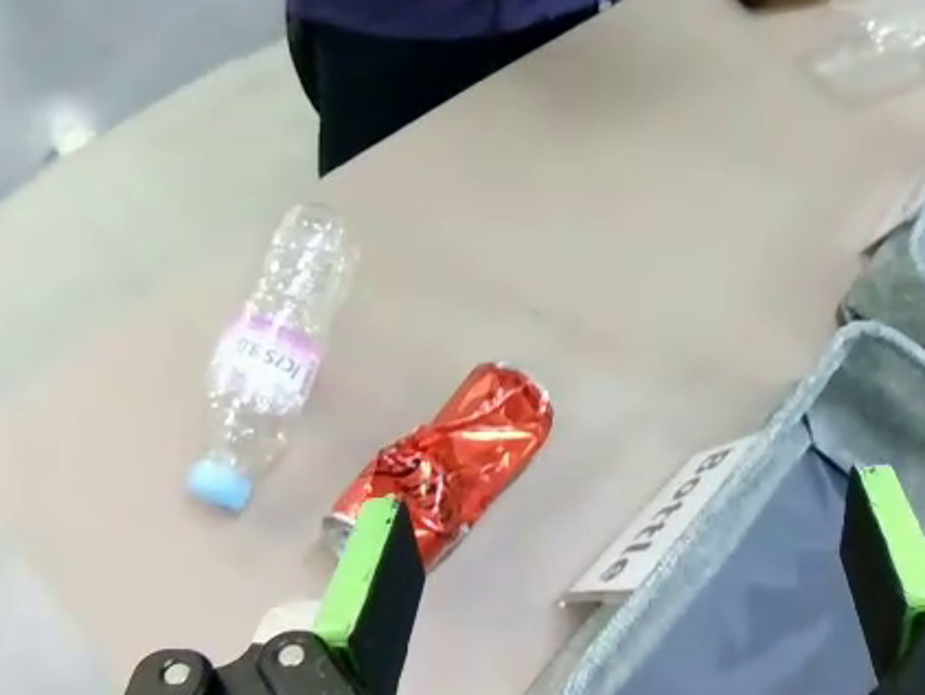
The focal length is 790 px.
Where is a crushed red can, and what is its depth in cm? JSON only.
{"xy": [459, 459], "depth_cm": 38.1}
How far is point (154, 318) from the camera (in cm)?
44.4
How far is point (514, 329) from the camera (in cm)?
47.8
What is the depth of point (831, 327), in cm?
51.7
